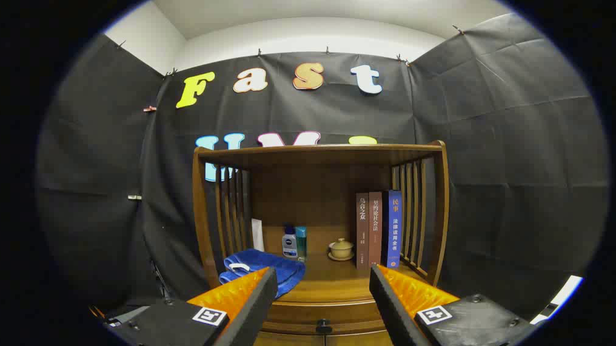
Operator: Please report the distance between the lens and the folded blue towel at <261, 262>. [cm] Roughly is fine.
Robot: I'd estimate 46 cm.
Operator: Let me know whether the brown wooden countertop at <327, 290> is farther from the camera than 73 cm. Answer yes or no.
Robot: No.
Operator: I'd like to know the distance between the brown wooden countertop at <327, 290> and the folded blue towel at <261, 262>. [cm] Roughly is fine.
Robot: ~19 cm
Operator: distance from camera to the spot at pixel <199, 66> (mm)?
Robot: 1112 mm.
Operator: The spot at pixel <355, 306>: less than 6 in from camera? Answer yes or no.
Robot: No.
